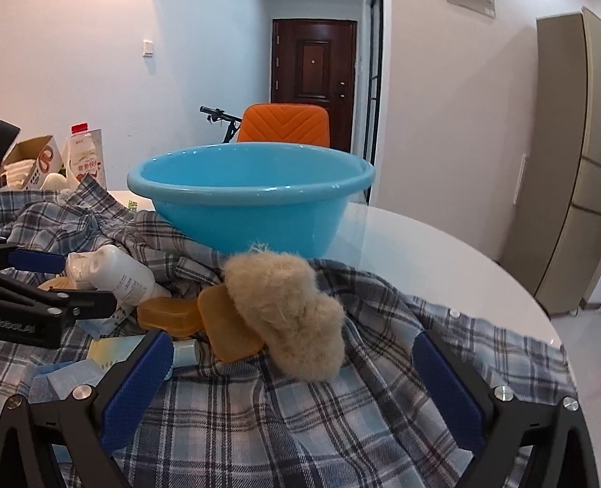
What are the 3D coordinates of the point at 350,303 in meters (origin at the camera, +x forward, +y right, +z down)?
(0.261, 0.047, 0.056)

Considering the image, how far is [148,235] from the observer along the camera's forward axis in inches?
10.90

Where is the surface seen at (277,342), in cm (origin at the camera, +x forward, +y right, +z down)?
(19.5, -1.6, 7.0)

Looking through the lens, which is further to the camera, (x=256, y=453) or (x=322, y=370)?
(x=322, y=370)

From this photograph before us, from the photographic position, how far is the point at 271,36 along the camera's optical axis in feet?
10.931

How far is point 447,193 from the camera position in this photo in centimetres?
153.3

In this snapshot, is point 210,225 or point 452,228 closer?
point 210,225

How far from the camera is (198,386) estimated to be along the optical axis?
19.2 centimetres

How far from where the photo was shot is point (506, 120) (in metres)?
1.250

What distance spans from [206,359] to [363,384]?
0.407 feet

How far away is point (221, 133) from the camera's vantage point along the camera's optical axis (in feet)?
7.626

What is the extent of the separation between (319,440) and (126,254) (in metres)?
0.210

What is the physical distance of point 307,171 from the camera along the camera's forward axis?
0.450 metres

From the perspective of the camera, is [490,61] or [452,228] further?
[452,228]

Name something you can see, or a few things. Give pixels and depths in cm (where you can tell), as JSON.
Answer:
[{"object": "open cardboard box", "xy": [36, 157]}, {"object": "red-capped milk carton", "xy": [85, 157], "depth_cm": 46.6}]

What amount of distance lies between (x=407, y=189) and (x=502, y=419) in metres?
1.658

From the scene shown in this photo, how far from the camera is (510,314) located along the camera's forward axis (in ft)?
0.907

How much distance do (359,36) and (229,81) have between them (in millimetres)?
2139
